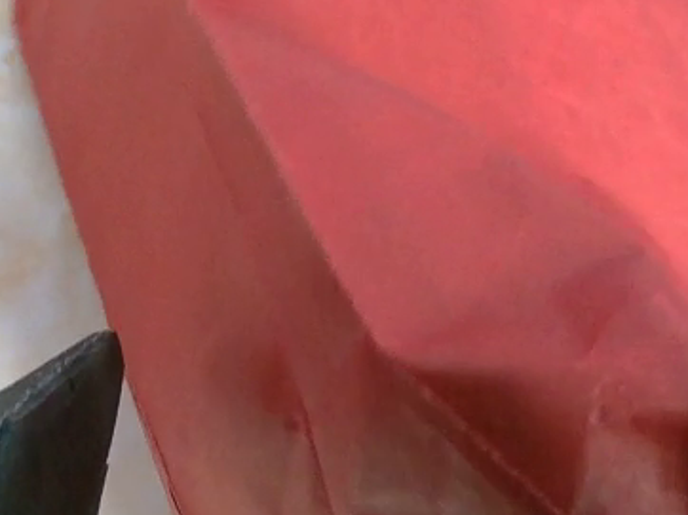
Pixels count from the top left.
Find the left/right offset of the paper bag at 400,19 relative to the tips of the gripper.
2.2 centimetres right

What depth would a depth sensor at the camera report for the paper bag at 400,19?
17.4 centimetres

